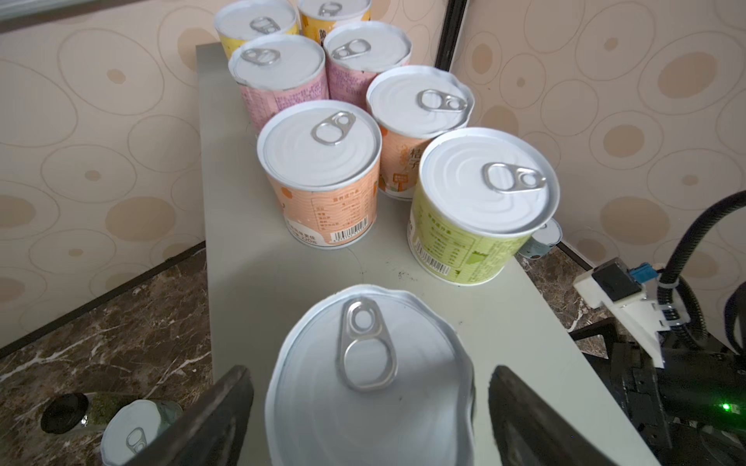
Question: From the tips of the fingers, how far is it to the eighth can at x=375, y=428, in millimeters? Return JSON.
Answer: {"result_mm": 12}

